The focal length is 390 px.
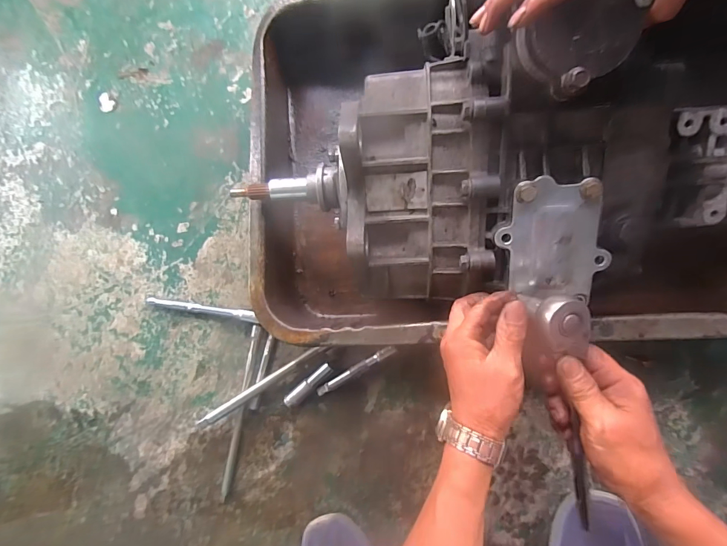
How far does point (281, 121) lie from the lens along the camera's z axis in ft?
1.834

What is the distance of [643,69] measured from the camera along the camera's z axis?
326 mm

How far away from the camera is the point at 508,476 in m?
0.497

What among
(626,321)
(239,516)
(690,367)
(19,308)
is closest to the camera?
(626,321)

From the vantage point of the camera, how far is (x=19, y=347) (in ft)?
2.031

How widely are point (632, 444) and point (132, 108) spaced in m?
0.771

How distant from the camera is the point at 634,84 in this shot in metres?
0.328

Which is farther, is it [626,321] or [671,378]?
[671,378]

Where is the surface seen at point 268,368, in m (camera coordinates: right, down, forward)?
(-0.137, 0.137, 0.553)

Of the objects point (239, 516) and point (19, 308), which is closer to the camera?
point (239, 516)

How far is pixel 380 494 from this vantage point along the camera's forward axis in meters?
0.512

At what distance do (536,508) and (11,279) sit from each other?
2.823ft

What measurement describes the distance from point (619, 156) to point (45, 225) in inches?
31.71

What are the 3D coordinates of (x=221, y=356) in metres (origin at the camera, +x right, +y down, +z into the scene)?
(-0.210, 0.122, 0.568)

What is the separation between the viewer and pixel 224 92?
1.968 ft

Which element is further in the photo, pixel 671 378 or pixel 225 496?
pixel 225 496

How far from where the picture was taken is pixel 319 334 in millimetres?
443

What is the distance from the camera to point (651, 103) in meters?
0.334

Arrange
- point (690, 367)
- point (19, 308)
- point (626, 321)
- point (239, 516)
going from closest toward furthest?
point (626, 321) → point (690, 367) → point (239, 516) → point (19, 308)

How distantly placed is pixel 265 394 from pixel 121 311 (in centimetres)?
26.7

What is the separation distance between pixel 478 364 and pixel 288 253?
1.061 feet

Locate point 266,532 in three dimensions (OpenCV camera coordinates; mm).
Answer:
(-134, 360, 534)

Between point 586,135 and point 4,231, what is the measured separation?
0.852 meters
